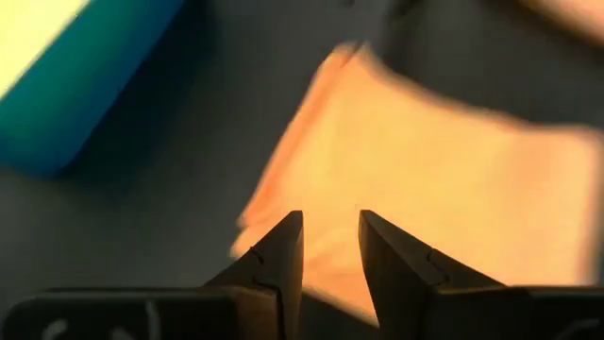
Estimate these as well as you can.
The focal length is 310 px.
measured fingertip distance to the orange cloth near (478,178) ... 14.6 cm
